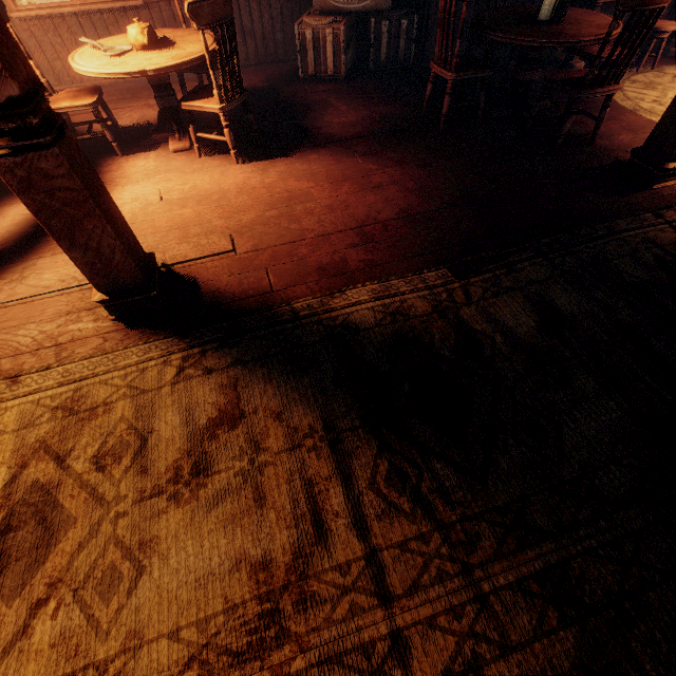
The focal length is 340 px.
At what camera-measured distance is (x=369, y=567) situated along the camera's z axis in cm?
138

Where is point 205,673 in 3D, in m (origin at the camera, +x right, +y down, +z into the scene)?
(-0.47, 1.20, 1.21)

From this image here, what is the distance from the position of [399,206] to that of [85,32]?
531cm

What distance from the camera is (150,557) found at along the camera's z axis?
143cm

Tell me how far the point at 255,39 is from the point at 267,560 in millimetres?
6822

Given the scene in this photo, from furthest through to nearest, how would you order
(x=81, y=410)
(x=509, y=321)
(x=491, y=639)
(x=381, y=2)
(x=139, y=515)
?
(x=381, y=2)
(x=509, y=321)
(x=81, y=410)
(x=139, y=515)
(x=491, y=639)

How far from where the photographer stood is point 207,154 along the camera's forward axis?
3.65 meters

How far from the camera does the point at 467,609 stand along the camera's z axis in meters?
1.29

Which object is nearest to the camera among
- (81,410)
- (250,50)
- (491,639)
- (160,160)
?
(491,639)

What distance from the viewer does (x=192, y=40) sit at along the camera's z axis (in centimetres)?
337

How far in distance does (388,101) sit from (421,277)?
3.27 metres

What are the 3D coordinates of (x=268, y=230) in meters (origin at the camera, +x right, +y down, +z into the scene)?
(-0.57, -0.89, 2.81)

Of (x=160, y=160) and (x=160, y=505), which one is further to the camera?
(x=160, y=160)

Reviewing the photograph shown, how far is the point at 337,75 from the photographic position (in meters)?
4.82

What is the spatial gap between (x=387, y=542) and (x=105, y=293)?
215 centimetres

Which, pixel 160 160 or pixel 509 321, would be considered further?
pixel 160 160

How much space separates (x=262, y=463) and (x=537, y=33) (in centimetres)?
437

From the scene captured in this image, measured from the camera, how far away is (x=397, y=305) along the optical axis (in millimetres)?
2225

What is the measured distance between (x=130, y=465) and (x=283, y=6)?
21.4 feet

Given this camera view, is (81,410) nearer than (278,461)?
No

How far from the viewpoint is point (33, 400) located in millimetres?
1894

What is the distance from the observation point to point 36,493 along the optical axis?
5.24 feet

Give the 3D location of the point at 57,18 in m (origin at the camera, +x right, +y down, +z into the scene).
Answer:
(-3.71, -4.23, 4.47)
